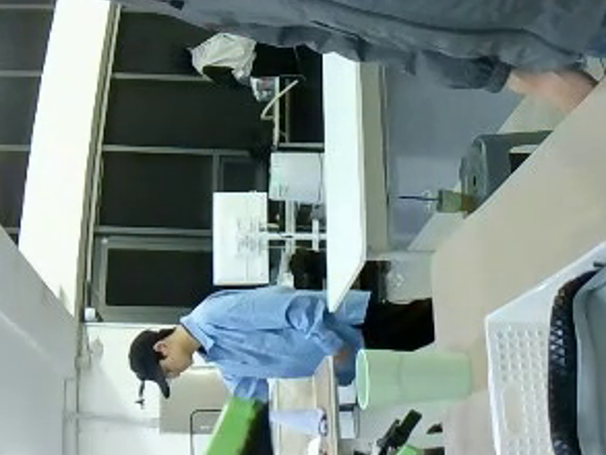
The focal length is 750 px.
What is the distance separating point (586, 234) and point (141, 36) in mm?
5557

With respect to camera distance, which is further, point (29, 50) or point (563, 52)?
point (29, 50)

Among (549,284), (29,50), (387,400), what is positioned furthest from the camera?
(29,50)

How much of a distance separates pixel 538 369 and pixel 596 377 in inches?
8.71

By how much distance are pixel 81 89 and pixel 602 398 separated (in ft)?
17.646

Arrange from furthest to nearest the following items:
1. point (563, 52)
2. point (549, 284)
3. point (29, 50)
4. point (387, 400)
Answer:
point (29, 50), point (387, 400), point (563, 52), point (549, 284)

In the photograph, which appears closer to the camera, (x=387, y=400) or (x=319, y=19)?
(x=319, y=19)

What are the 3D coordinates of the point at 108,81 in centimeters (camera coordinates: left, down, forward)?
(154.5, -111.5, 569.5)

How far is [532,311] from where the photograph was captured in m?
0.757

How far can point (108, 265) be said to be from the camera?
5529 millimetres

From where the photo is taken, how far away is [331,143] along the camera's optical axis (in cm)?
250.2

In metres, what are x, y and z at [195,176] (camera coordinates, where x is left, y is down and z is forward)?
(0.821, -0.376, 5.654)

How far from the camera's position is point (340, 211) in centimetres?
235.6

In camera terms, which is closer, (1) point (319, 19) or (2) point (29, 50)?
(1) point (319, 19)

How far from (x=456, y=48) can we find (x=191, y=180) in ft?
16.510

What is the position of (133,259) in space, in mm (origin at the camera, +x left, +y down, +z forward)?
(1278, 245, 5551)

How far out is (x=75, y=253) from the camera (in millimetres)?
5184

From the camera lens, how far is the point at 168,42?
19.050 ft

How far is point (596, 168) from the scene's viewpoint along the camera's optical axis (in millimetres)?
682

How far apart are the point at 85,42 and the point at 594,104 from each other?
5.383m

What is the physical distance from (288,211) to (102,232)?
68.05 inches

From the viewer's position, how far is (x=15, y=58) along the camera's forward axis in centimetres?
524.6

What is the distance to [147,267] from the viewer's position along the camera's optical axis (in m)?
5.547
